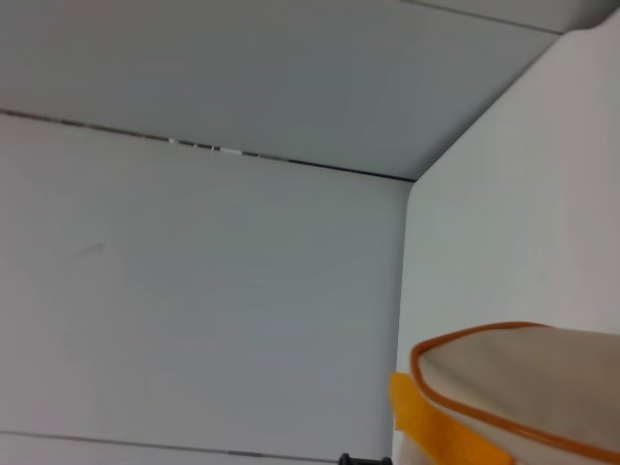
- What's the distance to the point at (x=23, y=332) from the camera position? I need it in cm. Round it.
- 74 cm
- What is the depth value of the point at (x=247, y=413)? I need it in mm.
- 768 mm
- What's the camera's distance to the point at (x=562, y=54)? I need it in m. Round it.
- 0.49 m
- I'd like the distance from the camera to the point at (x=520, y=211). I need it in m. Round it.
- 0.52 m
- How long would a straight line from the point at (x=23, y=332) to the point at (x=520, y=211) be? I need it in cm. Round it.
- 61 cm
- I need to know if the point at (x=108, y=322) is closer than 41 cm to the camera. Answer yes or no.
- No
